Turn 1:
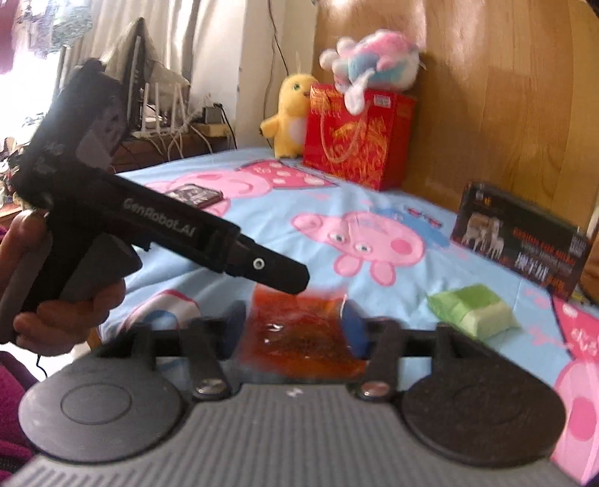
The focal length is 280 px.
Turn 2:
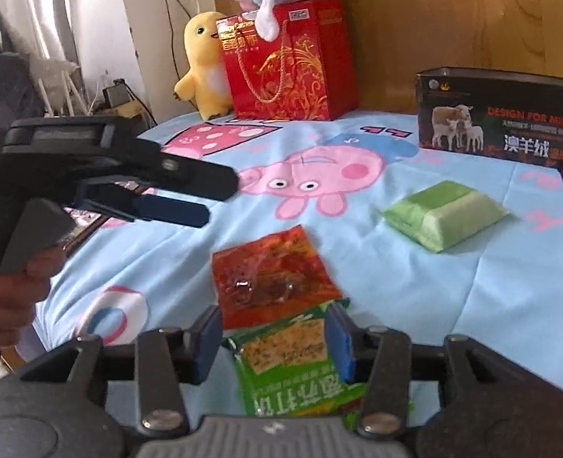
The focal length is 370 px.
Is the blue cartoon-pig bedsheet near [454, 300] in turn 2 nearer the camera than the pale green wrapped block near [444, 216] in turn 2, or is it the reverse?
The blue cartoon-pig bedsheet
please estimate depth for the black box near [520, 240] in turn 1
10.0 inches
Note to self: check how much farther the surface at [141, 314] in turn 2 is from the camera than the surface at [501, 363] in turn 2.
5.9 inches
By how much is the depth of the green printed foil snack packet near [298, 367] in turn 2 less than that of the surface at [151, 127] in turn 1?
21.5 inches
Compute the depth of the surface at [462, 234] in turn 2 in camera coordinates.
8.5 inches
